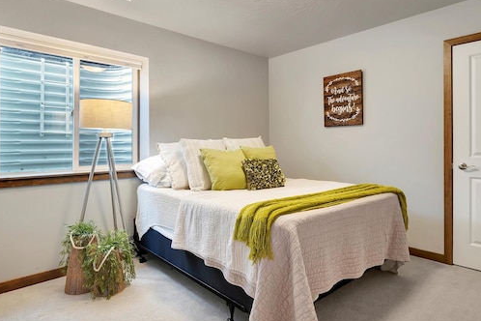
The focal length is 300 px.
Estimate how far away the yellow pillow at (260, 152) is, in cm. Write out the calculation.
Edge pixels: (243, 153), (275, 152)
Physical span ~ 32.7 cm
Span in the image = sqrt((275 - 243)**2 + (153 - 152)**2) = 32 px
Distance = focal length * physical span / span in the image = 300 * 32.7 / 32 = 306.6 cm
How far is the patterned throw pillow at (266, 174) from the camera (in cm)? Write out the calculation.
Edge pixels: (244, 174), (284, 174)
Physical span ~ 35.7 cm
Span in the image = 284 - 244 = 40 px
Distance = focal length * physical span / span in the image = 300 * 35.7 / 40 = 267.8 cm
